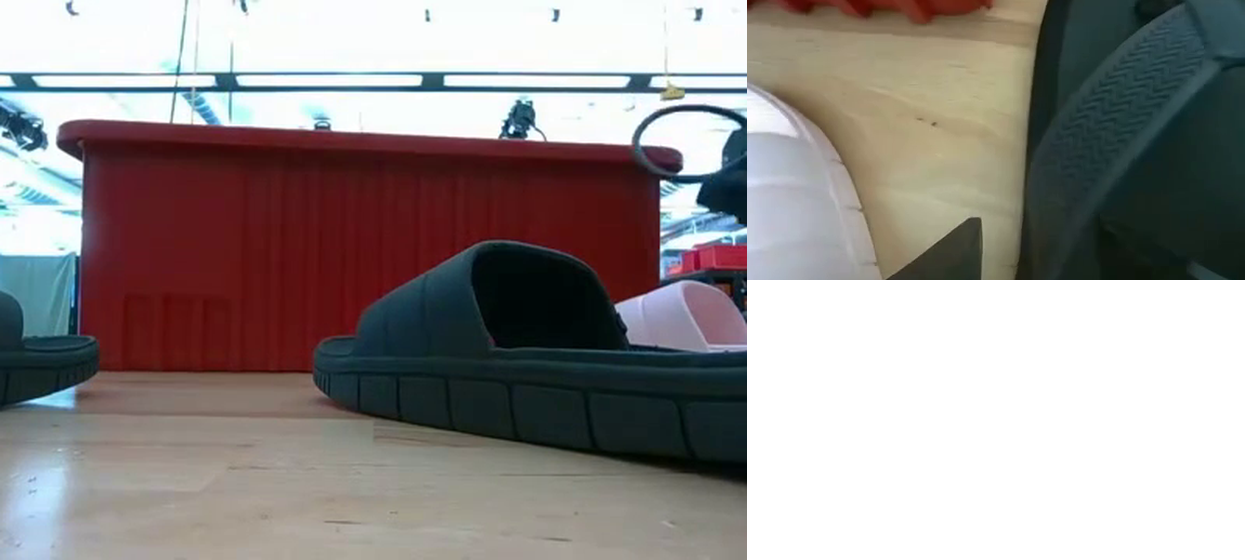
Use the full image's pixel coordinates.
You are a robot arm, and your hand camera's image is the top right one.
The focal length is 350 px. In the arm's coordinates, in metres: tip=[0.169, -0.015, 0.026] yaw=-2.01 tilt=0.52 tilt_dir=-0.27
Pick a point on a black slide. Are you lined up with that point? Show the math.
Black slide: at (1176, 134)
Where the gripper would land: (1044, 228)
Gap right in the image ~ 0.056 m
Gap up in the image ~ 0.038 m
Image right, in the arm's axes = (cos(yaw), sin(yaw)) = (cos(-2.01), sin(-2.01)) = (-0.425, -0.905)
Image up, in the arm's axes = (-sin(yaw), cos(yaw)) = (0.905, -0.425)
Move = gap right * image right + gap up * image up = 0.056 * (-0.425, -0.905) + 0.038 * (0.905, -0.425) = (0.011, -0.067) m
New position = tip + move = (0.169, -0.015) + (0.011, -0.067) = (0.180, -0.082) m
Distance to move = sqrt(0.011**2 + (-0.067)**2) = 0.068 m
Lined up (within 0.02 m)? 0.068 >= 0.02, so no
